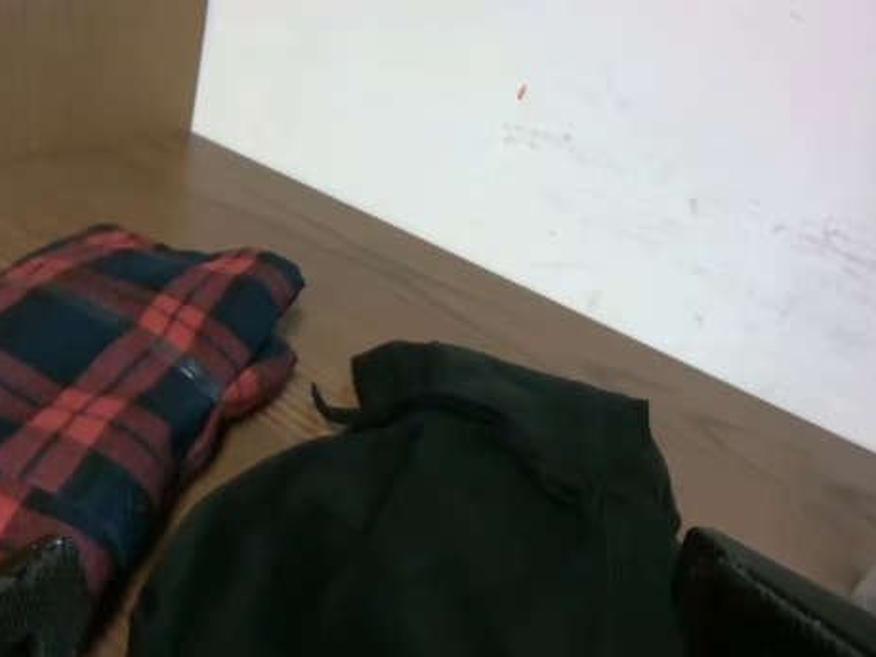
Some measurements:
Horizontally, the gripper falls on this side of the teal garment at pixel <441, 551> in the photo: left
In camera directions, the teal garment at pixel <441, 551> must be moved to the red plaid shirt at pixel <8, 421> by 0.17 m left, 0.05 m up and 0.01 m back.
